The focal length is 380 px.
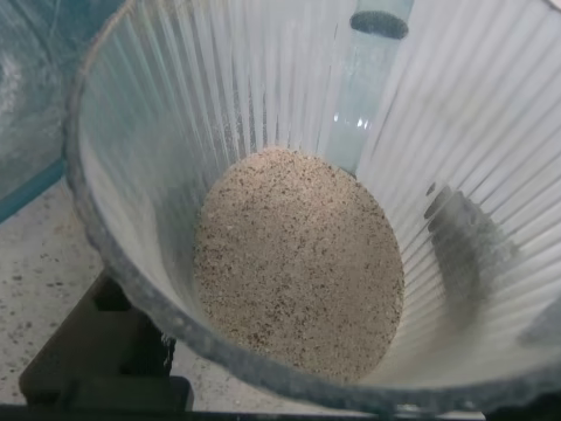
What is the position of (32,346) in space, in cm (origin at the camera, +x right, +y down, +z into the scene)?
(-12.7, 7.0, 19.2)

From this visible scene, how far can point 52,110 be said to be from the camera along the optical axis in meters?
0.205

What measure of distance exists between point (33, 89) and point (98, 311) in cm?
17.3

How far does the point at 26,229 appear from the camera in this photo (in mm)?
197

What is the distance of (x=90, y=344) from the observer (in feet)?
0.236

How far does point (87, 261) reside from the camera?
215 millimetres

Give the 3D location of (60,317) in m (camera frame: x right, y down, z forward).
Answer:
(-0.118, 0.057, 0.202)

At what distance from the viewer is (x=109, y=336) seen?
74 mm

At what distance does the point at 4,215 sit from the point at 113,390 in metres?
0.095

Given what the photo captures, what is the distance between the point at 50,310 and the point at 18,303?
0.61 inches

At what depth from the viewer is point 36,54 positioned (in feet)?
0.646

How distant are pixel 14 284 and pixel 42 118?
0.088 metres

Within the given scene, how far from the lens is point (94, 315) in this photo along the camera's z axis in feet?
0.255

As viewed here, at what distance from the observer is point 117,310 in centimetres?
8.1

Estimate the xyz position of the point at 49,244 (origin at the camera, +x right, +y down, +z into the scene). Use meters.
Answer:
(-0.124, 0.019, 0.204)

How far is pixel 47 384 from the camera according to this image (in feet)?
0.211
